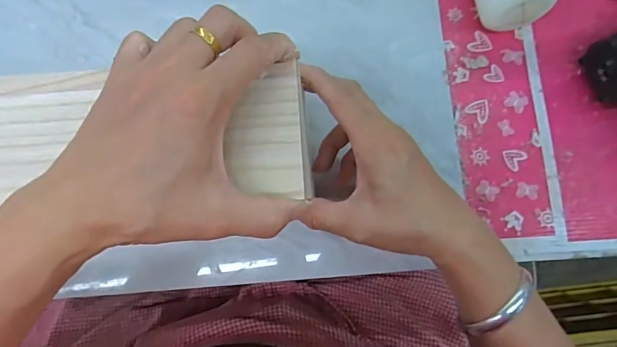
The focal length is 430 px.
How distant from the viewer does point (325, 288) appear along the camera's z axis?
463mm

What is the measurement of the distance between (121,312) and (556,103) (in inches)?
20.20

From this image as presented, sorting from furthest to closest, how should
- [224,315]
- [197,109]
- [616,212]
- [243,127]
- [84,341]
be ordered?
[84,341], [224,315], [616,212], [243,127], [197,109]

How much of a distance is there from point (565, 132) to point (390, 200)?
0.210 meters

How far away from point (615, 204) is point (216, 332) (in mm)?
376

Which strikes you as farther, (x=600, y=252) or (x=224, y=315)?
(x=224, y=315)

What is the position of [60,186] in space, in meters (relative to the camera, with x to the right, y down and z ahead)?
(-0.116, 0.005, 0.209)

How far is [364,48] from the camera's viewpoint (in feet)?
1.276

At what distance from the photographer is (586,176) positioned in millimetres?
376

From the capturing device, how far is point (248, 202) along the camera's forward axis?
0.235m

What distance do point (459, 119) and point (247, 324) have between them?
0.274 meters

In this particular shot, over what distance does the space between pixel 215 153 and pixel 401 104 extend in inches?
8.30

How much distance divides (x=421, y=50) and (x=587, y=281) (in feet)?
3.086

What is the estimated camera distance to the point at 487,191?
38.6 centimetres

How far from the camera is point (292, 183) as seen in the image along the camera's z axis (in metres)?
0.259

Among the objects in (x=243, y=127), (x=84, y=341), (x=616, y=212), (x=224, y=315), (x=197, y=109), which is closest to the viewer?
(x=197, y=109)

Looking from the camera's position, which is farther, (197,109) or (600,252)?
(600,252)

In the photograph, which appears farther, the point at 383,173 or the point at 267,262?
the point at 267,262

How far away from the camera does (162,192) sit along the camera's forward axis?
213mm

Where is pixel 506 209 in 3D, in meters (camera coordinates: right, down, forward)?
(0.175, 0.031, 0.384)

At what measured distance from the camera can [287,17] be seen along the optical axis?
0.401 meters

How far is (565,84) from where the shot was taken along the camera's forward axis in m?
0.392

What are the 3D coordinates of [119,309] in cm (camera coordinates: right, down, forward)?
(-21.9, 15.5, 53.2)
